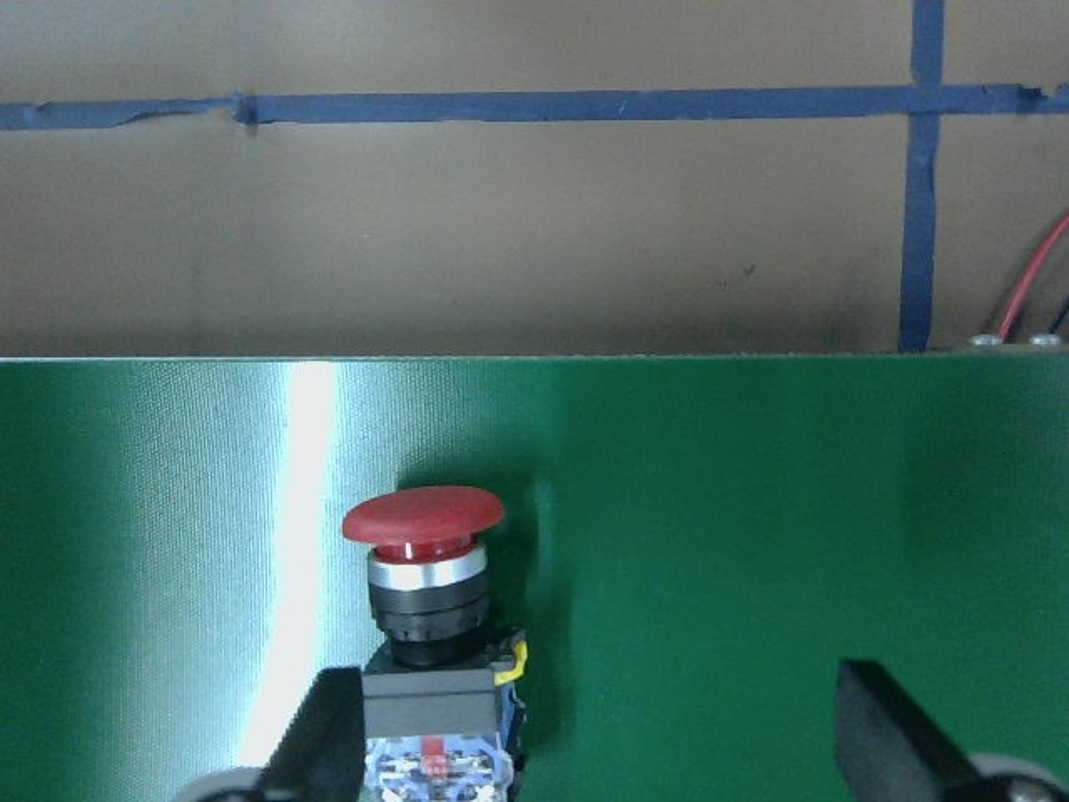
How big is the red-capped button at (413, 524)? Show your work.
Physical span ~ 3.6 cm
Opposite edges: (343, 524), (491, 524)
Span in the image = 491 - 343 = 148 px
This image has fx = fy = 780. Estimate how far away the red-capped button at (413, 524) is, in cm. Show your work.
Distance = focal length * physical span / span in the image = 780 * 3.6 / 148 = 19.0 cm
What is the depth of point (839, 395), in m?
0.194
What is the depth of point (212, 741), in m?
0.217
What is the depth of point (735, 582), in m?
0.200
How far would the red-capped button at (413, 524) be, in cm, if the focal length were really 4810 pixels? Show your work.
Distance = focal length * physical span / span in the image = 4810 * 3.6 / 148 = 117.0 cm
